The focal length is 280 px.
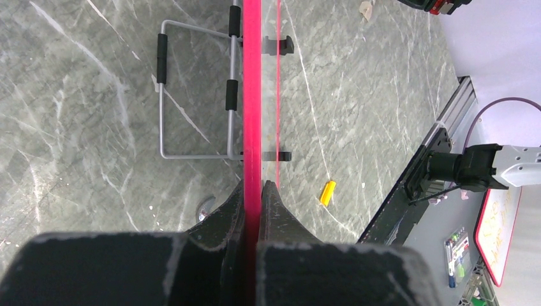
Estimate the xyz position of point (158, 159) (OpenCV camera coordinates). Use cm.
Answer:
(-12.6, 0.5, 31.2)

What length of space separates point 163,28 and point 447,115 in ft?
2.18

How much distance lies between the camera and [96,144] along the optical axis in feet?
0.91

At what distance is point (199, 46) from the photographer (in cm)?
32.8

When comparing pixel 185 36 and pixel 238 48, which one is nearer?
pixel 185 36

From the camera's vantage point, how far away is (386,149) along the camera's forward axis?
21.39 inches

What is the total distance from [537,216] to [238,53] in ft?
4.54

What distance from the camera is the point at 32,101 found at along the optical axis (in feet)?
0.81

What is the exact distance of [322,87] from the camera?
0.44 m

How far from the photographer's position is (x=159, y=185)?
0.31 meters

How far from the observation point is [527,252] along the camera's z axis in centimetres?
118.3

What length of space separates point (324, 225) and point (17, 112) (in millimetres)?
417

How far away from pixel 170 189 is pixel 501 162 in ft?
1.82

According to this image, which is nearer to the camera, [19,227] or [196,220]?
[19,227]

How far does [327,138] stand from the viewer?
45.4 cm

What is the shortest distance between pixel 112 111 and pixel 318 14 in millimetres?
325

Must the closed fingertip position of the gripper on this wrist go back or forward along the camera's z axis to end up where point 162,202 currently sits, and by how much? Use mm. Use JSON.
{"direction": "forward", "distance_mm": 168}

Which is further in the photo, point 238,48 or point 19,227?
point 238,48

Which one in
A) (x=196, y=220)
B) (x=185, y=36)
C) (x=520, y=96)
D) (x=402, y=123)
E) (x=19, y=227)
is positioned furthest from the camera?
(x=520, y=96)

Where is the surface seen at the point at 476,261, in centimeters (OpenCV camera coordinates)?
(61.2, 31.5, 80.6)

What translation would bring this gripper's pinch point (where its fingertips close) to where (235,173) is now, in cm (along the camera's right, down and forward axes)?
(-3.9, 0.8, 21.7)

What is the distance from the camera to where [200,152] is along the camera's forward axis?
338 mm

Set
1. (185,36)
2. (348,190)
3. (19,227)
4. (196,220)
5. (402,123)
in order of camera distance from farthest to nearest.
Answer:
(402,123)
(348,190)
(196,220)
(185,36)
(19,227)

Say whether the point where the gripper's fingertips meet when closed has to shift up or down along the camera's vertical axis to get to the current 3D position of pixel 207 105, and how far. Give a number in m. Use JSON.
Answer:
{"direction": "up", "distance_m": 0.078}

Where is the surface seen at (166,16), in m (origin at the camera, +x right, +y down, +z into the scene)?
(-0.115, -0.155, 0.306)

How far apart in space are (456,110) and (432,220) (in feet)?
0.94

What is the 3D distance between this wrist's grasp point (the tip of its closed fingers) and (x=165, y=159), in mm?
203
